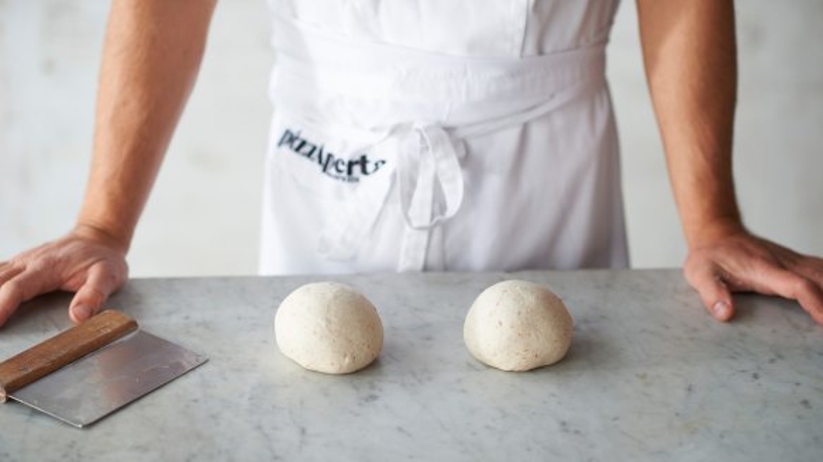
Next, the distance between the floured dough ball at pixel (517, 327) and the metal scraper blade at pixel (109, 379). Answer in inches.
13.2
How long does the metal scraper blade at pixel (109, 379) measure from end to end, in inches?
6.0
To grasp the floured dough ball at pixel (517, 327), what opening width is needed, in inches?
3.6
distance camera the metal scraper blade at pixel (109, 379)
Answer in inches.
43.0
